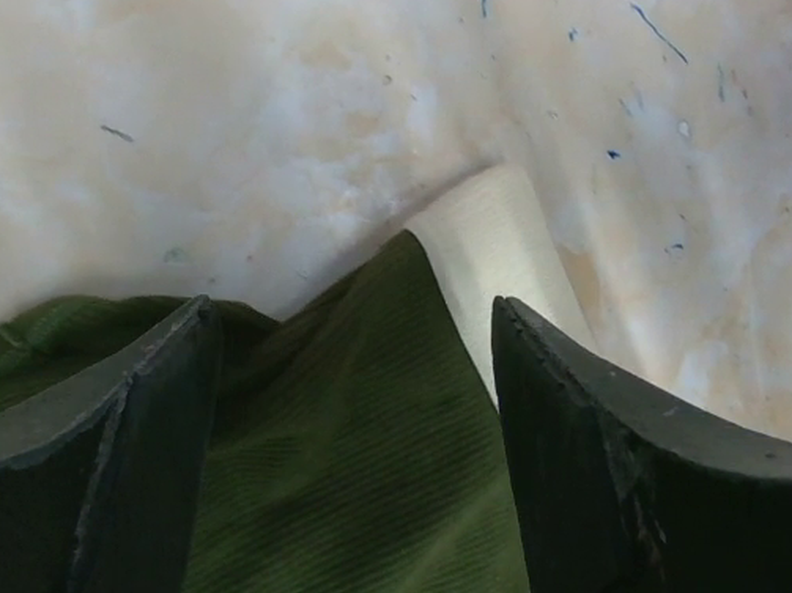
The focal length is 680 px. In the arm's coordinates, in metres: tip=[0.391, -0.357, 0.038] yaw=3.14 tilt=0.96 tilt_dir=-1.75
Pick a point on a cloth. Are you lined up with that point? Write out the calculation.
Cloth: pixel (356, 511)
Going straight down, the gripper lands at: (344, 313)
Error right in the image ≈ 0.003 m
Error up in the image ≈ -0.046 m
Image right, in the arm's axes = (cos(yaw), sin(yaw)) = (cos(3.14), sin(3.14)) = (-1.000, 0.002)
Image up, in the arm's axes = (-sin(yaw), cos(yaw)) = (-0.002, -1.000)
Move = error right · image right + error up · image up = 0.003 · (-1.000, 0.002) + (-0.046) · (-0.002, -1.000) = (-0.003, 0.046) m
New position = tip + move = (0.391, -0.357) + (-0.003, 0.046) = (0.388, -0.311) m
Length of the move = √((-0.003)² + 0.046²) = 0.046 m
Lined up (within 0.02 m)? 0.046 ≥ 0.02, so no
